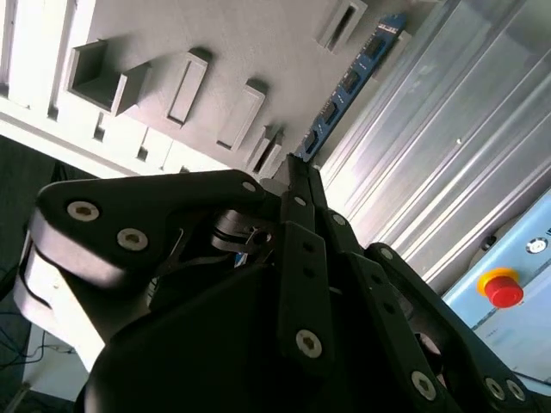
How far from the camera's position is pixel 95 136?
29.8 centimetres

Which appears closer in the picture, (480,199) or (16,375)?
(480,199)

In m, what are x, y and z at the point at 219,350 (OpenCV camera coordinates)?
(-0.010, 0.028, 0.065)

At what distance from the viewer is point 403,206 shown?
12.73 inches

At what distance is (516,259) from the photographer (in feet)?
1.003

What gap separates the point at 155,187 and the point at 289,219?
1.63 inches

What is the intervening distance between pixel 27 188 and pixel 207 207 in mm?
1499

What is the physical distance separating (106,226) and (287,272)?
42 mm

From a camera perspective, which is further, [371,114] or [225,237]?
[371,114]

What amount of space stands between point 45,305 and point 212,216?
50 mm

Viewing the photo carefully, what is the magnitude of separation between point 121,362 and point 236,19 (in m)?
0.241

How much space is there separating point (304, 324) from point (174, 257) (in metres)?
0.046

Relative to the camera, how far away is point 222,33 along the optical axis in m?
0.244

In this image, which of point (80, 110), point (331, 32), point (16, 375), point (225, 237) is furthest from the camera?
point (16, 375)

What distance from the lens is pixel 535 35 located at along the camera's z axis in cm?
24.4

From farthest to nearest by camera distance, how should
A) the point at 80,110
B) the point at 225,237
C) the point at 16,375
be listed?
the point at 16,375
the point at 80,110
the point at 225,237

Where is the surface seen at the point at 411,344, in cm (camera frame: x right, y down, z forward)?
(3.1, 3.2, 7.8)

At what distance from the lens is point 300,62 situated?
253 millimetres

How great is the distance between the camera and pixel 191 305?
0.071 meters

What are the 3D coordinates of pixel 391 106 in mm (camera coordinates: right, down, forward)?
(94, -78, 273)

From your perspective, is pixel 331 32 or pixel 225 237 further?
pixel 331 32

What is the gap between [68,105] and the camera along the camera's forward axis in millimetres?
283

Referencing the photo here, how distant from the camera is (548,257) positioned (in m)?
0.304
